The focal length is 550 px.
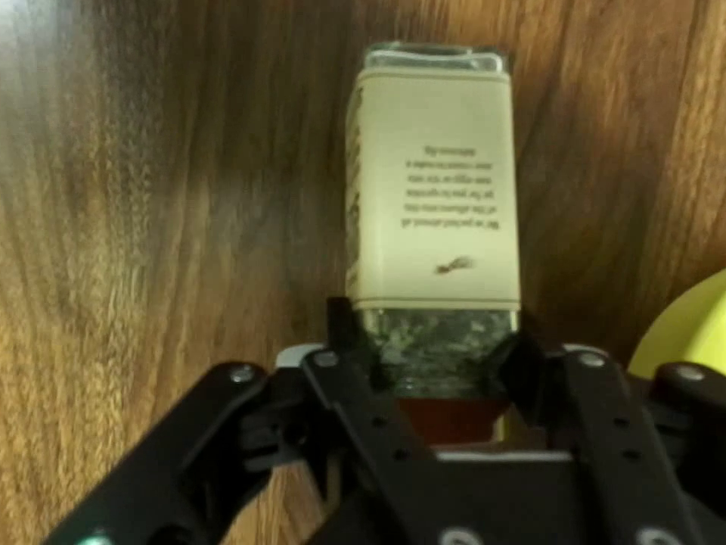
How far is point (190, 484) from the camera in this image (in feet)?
0.287

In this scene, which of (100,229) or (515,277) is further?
(100,229)

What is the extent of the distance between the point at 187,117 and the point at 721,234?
22.2 cm

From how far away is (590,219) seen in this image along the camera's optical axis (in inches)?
9.23

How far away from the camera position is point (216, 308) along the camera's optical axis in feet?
0.700

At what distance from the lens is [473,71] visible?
5.91 inches

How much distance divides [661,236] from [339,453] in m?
0.195

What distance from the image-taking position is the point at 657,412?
0.121 metres

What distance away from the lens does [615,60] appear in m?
0.231

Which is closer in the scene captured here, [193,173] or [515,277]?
[515,277]

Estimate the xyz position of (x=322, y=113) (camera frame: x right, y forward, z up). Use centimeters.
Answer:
(-1.6, 21.4, 6.2)

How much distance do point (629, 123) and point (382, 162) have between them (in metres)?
0.140

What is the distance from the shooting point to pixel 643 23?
231 millimetres

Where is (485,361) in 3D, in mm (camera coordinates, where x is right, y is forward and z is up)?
(31, 144, -23)

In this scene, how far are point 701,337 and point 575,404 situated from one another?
0.300 feet

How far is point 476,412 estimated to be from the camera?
0.477 ft

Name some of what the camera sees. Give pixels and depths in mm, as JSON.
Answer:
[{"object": "tilted brown jar", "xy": [436, 203], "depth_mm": 144}]

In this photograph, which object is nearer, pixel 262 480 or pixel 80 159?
pixel 262 480
